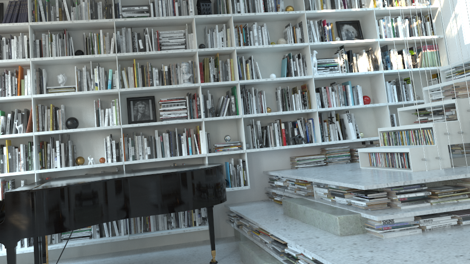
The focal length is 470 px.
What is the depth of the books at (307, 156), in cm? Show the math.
Endpoints: (290, 157), (325, 155)
Real size: about 39.3 cm
Size in pixels = sqrt((325 - 290)^2 + (157 - 155)^2) = 35 px
Depth = focal length * real size / size in pixels = 470 * 39.3 / 35 = 527.7 cm
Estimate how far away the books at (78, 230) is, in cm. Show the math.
Endpoints: (62, 235), (91, 230)
Real size: about 29.1 cm
Size in pixels = sqrt((91 - 62)^2 + (235 - 230)^2) = 29 px
Depth = focal length * real size / size in pixels = 470 * 29.1 / 29 = 471.6 cm
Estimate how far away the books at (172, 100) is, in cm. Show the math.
Endpoints: (158, 101), (186, 99)
Real size: about 29.9 cm
Size in pixels = sqrt((186 - 158)^2 + (101 - 99)^2) = 28 px
Depth = focal length * real size / size in pixels = 470 * 29.9 / 28 = 501.9 cm
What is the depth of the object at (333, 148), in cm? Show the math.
Endpoints: (320, 149), (349, 147)
Real size: about 33.0 cm
Size in pixels = sqrt((349 - 320)^2 + (149 - 147)^2) = 29 px
Depth = focal length * real size / size in pixels = 470 * 33.0 / 29 = 534.8 cm
